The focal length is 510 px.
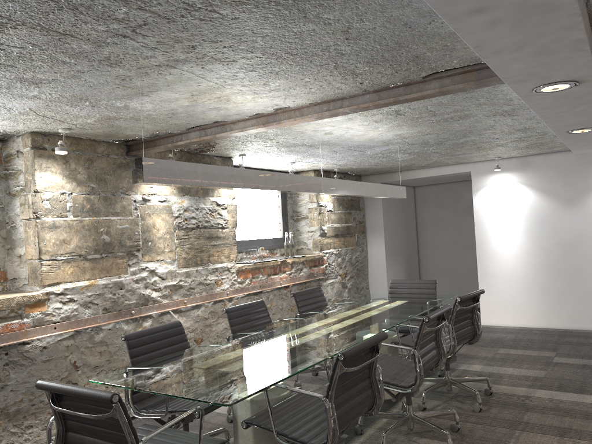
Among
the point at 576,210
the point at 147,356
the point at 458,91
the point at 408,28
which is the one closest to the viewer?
the point at 408,28

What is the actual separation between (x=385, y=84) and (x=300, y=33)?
3.02ft

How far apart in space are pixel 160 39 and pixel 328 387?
1.60 m

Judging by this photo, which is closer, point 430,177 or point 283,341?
point 283,341

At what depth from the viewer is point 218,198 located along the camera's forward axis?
16.2 feet

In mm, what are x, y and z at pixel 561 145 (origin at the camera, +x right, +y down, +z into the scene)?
(2963, -848, 5718)

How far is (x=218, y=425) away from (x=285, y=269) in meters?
2.32

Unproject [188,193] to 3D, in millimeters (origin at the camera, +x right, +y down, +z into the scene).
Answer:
(-965, -257, 4612)

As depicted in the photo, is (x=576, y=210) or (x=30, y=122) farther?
(x=576, y=210)

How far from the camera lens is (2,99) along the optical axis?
2673 mm

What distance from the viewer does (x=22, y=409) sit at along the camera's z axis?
327 cm

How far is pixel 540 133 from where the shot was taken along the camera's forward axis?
479 centimetres

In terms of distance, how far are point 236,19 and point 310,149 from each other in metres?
3.07

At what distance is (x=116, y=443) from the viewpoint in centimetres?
195

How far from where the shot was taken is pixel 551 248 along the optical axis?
6.27 metres

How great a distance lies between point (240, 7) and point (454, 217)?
23.3 feet

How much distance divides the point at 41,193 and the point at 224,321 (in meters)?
2.10

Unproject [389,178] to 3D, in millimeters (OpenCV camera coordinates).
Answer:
(1358, -631, 7412)

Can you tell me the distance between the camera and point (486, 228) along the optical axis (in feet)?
21.9

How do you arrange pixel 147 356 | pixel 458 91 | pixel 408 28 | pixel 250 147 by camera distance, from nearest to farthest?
pixel 408 28
pixel 458 91
pixel 147 356
pixel 250 147

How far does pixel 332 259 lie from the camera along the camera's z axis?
670cm

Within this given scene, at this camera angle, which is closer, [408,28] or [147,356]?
[408,28]

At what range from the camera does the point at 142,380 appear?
2.43 metres
